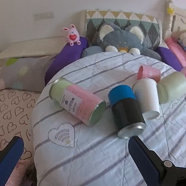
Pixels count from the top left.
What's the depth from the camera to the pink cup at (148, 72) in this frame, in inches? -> 12.7 in.
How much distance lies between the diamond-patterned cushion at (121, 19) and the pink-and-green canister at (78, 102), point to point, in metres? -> Around 0.998 m.
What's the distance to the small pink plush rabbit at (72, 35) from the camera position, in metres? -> Looks like 0.877 m.
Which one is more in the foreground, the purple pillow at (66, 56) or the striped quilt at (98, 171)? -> The striped quilt is closest.
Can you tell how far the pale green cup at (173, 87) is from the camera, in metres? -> Looks like 0.265 m.
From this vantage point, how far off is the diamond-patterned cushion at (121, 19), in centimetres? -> It's roughly 86.9 cm from the lens.
